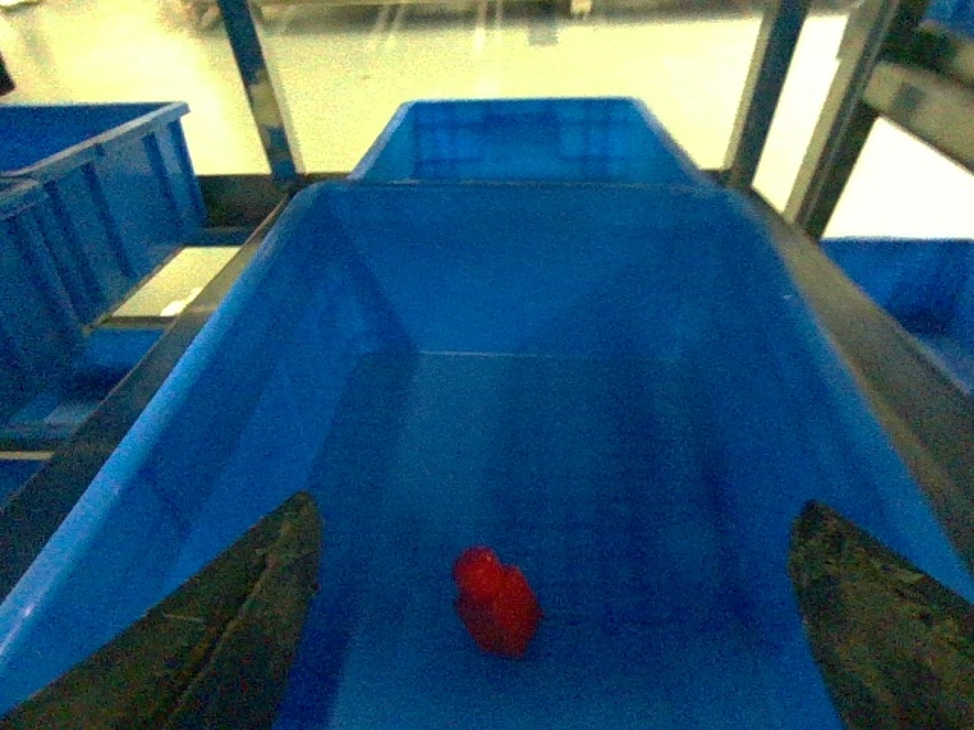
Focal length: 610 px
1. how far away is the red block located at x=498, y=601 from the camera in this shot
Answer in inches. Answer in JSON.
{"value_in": 12}
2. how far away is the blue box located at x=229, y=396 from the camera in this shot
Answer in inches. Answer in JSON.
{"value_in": 13}
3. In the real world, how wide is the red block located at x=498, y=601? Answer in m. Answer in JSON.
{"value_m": 0.04}
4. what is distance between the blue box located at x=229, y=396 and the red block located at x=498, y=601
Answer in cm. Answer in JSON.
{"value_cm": 18}
